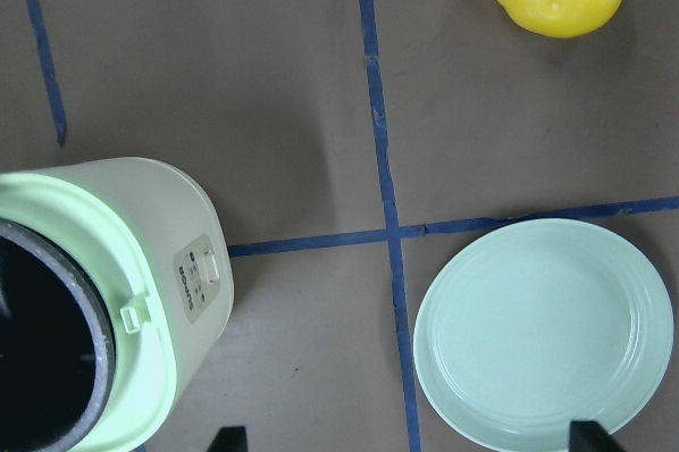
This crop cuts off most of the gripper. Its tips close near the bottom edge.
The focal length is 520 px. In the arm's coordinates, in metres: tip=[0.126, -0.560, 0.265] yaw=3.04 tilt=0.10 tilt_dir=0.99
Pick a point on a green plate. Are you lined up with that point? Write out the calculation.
Green plate: pixel (543, 332)
Where the gripper would land: (397, 256)
Offset right in the picture ~ 0.118 m
Offset up in the picture ~ -0.063 m
Picture right, in the arm's axes = (cos(yaw), sin(yaw)) = (cos(3.04), sin(3.04)) = (-0.995, 0.101)
Picture up, in the arm's axes = (-sin(yaw), cos(yaw)) = (-0.101, -0.995)
Move = offset right * picture right + offset up * picture up = 0.118 * (-0.995, 0.101) + (-0.063) * (-0.101, -0.995) = (-0.111, 0.075) m
New position = tip + move = (0.126, -0.560) + (-0.111, 0.075) = (0.015, -0.485) m
Distance to move = sqrt((-0.111)**2 + 0.075**2) = 0.134 m
Lined up (within 0.02 m)? 0.134 >= 0.02, so no
